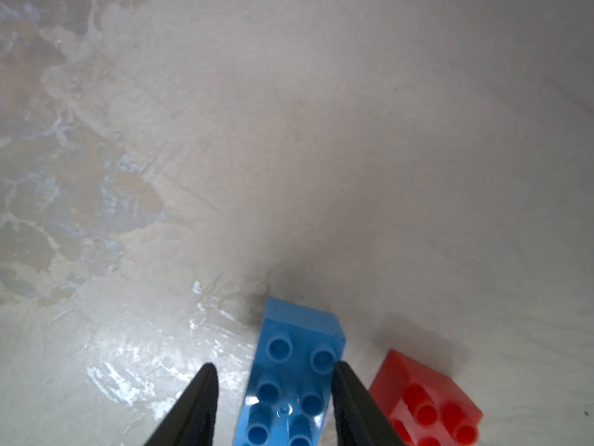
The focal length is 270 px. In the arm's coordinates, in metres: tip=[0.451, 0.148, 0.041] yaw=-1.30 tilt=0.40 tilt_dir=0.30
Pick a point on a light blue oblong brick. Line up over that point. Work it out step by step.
Light blue oblong brick: pixel (285, 405)
Spot straight below the gripper: (276, 382)
Offset right in the picture ≈ 0.003 m
Offset up in the picture ≈ -0.007 m
Picture right, in the arm's axes = (cos(yaw), sin(yaw)) = (cos(-1.30), sin(-1.30)) = (0.267, -0.964)
Picture up, in the arm's axes = (-sin(yaw), cos(yaw)) = (0.964, 0.267)
Move = offset right × picture right + offset up × picture up = 0.003 × (0.267, -0.964) + (-0.007) × (0.964, 0.267) = (-0.006, -0.005) m
New position = tip + move = (0.451, 0.148) + (-0.006, -0.005) = (0.445, 0.143) m
Distance to move = √((-0.006)² + (-0.005)²) = 0.008 m
Lined up to begin with (within 0.02 m)? 0.008 < 0.02, so yes
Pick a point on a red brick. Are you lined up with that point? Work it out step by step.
Red brick: pixel (428, 405)
Spot straight below the gripper: (276, 382)
Offset right in the picture ≈ 0.056 m
Offset up in the picture ≈ -0.008 m
Picture right, in the arm's axes = (cos(yaw), sin(yaw)) = (cos(-1.30), sin(-1.30)) = (0.267, -0.964)
Picture up, in the arm's axes = (-sin(yaw), cos(yaw)) = (0.964, 0.267)
Move = offset right × picture right + offset up × picture up = 0.056 × (0.267, -0.964) + (-0.008) × (0.964, 0.267) = (0.007, -0.056) m
New position = tip + move = (0.451, 0.148) + (0.007, -0.056) = (0.458, 0.092) m
Distance to move = √(0.007² + (-0.056)²) = 0.056 m
Lined up (within 0.02 m)? 0.056 ≥ 0.02, so no
